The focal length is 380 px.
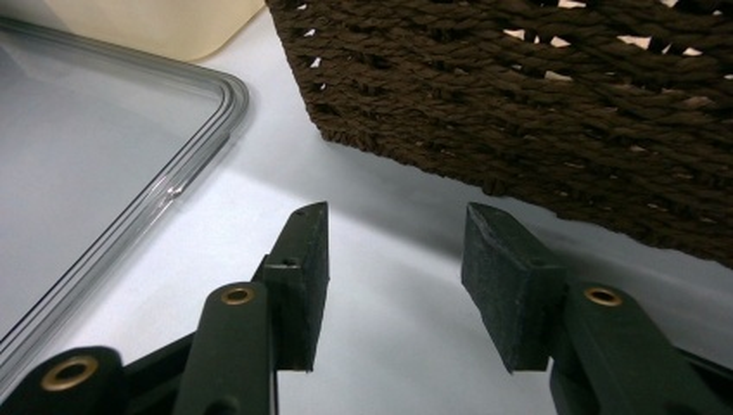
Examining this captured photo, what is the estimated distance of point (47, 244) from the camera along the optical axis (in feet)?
0.528

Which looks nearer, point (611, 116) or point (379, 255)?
point (611, 116)

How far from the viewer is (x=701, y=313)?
0.116 meters

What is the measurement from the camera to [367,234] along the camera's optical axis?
0.146 metres

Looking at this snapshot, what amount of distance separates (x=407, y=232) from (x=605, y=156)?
0.227 feet

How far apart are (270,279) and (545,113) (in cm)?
9.1

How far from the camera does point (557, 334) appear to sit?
0.069 m

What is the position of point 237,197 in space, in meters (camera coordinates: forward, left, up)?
(0.163, 0.055, 0.005)

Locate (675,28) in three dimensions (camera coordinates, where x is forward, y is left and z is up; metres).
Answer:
(0.075, -0.063, 0.036)

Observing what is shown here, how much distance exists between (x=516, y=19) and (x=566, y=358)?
77mm

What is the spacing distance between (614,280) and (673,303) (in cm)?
1.7

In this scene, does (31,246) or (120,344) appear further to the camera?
(31,246)

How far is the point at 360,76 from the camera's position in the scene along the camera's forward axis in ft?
0.440

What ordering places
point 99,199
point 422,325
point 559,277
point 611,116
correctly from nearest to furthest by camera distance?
point 559,277 < point 611,116 < point 422,325 < point 99,199

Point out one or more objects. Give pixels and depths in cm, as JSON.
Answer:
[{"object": "basket wall", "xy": [519, 104], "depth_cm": 11.2}]

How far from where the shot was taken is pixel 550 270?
68 millimetres

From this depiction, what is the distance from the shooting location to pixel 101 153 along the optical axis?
0.190m

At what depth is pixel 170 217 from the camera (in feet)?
0.531
